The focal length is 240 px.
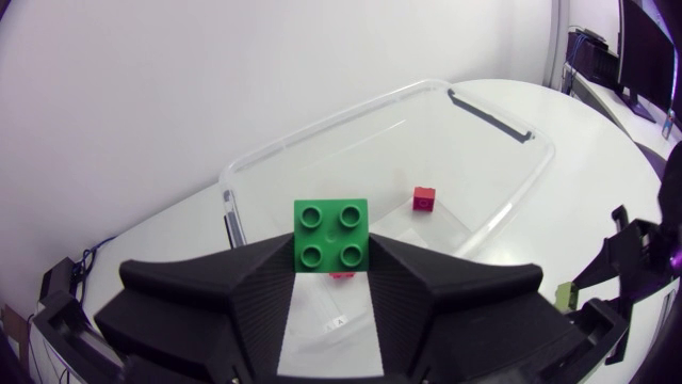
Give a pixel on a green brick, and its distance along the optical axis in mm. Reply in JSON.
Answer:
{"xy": [331, 235], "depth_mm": 100}

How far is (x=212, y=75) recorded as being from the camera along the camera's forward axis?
37.6 cm

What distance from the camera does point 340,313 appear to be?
26.0 cm

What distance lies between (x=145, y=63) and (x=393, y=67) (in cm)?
54.3

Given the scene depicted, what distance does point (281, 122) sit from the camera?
50.0 centimetres

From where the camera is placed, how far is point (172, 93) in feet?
1.166

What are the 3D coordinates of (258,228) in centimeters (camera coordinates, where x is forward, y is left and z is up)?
(21.7, 6.8, -5.2)

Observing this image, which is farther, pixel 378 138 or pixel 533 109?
pixel 533 109

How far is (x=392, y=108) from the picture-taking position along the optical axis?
10.51 inches

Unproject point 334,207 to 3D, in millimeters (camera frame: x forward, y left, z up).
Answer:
(103, -1, -14)

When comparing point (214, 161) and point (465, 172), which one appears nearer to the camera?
point (465, 172)

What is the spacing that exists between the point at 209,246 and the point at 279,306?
362 mm

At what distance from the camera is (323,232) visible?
10.1cm

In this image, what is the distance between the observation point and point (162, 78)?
1.084 feet

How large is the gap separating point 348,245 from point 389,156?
0.720ft

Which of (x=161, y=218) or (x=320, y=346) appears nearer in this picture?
(x=320, y=346)

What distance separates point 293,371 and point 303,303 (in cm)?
9.4

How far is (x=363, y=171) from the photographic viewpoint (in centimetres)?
29.2
